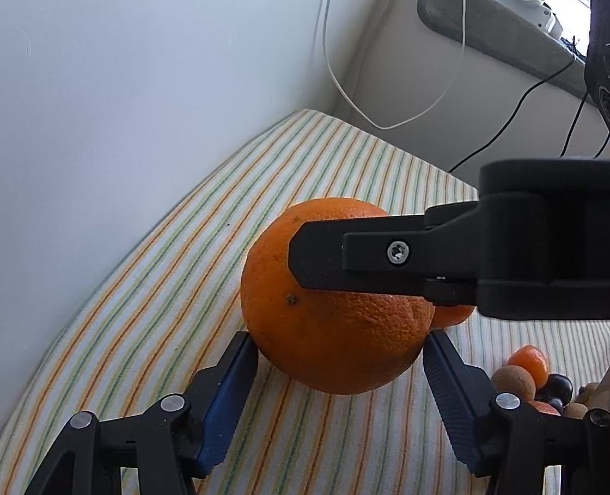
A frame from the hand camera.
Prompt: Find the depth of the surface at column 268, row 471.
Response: 104 millimetres

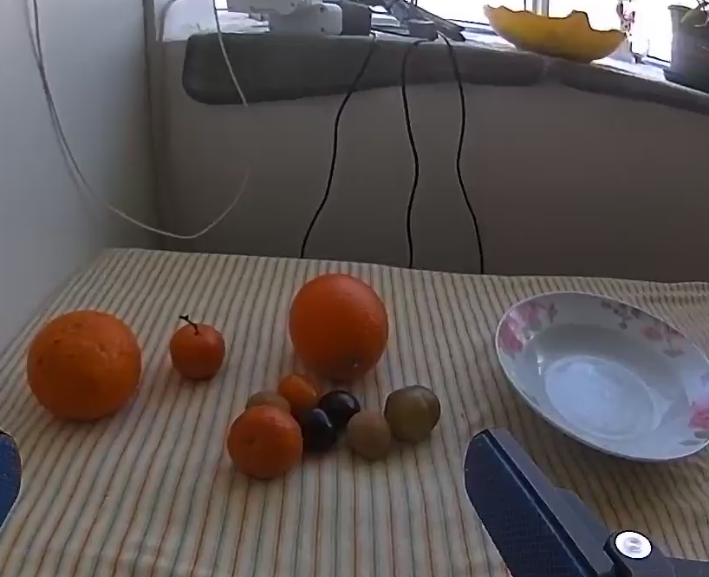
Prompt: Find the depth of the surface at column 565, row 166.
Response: 612 millimetres

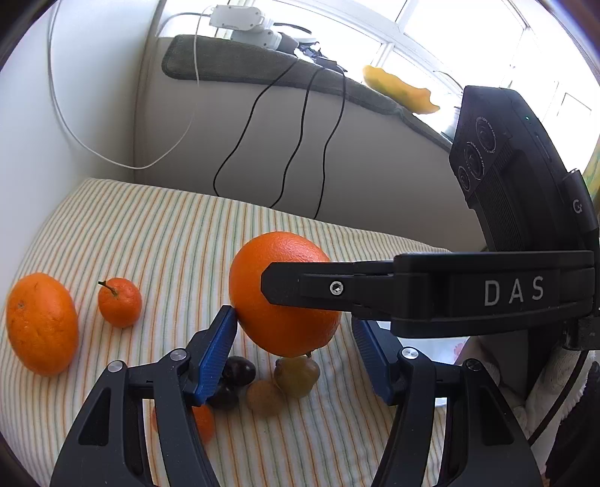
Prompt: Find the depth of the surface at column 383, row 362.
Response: 73 millimetres

